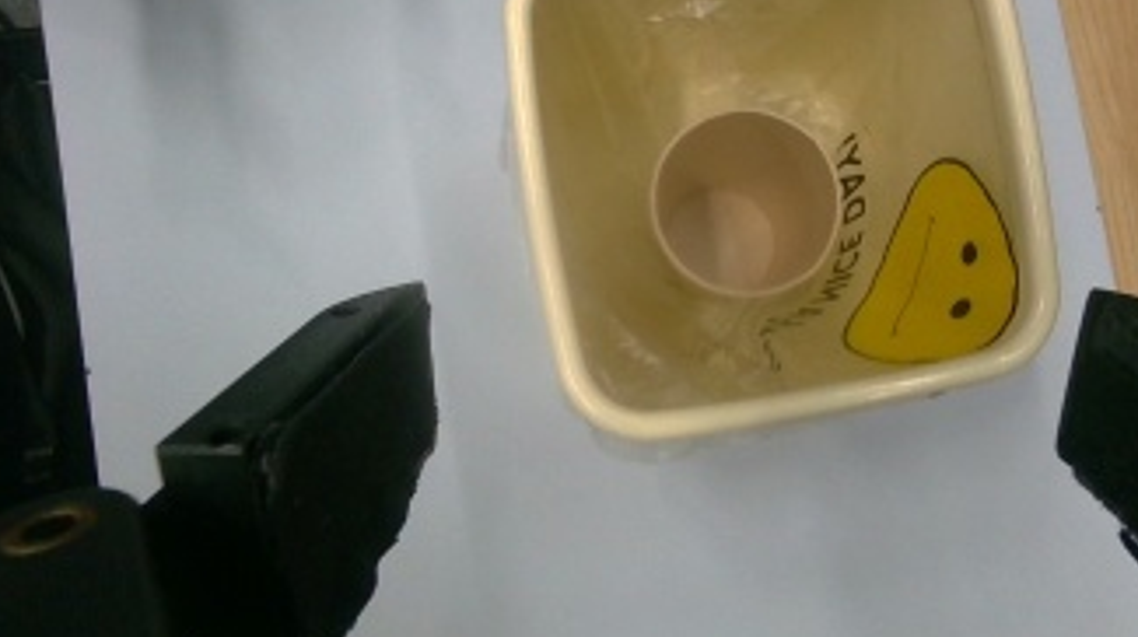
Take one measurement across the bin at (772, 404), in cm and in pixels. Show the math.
Real span ≈ 15.8 cm
Opposite edges: (526, 204), (1029, 112)
Span in pixels = √((1029 - 526)² + (204 - 112)²) = 511 px
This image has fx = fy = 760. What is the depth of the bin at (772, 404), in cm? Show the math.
Distance from the camera = focal length × real span / span in pixels = 760 × 15.8 / 511 = 23.5 cm
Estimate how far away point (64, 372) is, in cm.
37.2
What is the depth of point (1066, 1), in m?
0.41
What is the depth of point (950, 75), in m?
0.27
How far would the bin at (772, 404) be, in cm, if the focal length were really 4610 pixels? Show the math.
Distance from the camera = focal length × real span / span in pixels = 4610 × 15.8 / 511 = 142.5 cm
